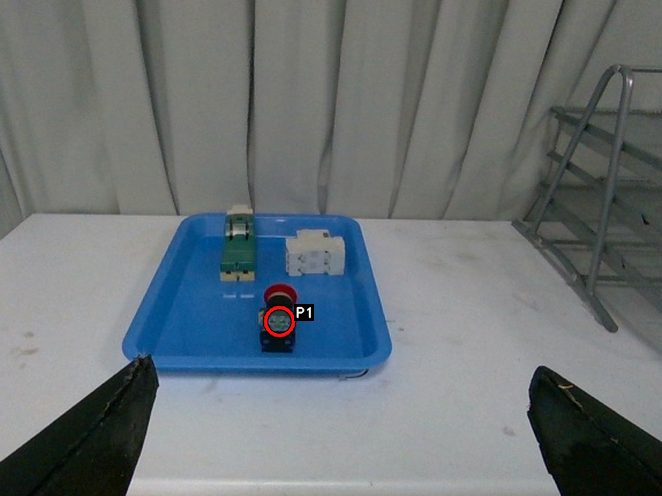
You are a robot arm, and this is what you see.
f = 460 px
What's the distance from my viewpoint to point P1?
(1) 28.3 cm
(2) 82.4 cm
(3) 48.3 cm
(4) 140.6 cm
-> (3) 48.3 cm
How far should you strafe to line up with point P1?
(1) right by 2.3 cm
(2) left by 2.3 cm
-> (2) left by 2.3 cm
